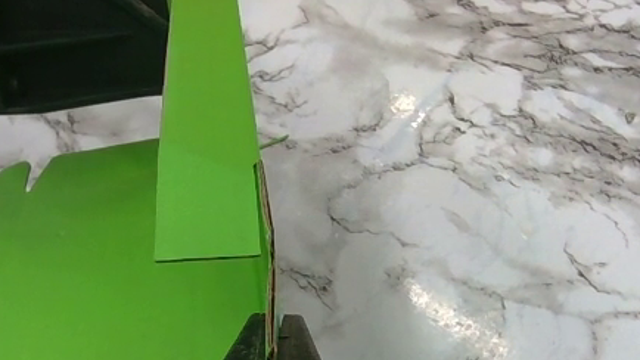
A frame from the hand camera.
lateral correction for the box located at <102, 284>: left
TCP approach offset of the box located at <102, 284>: 5.1 cm
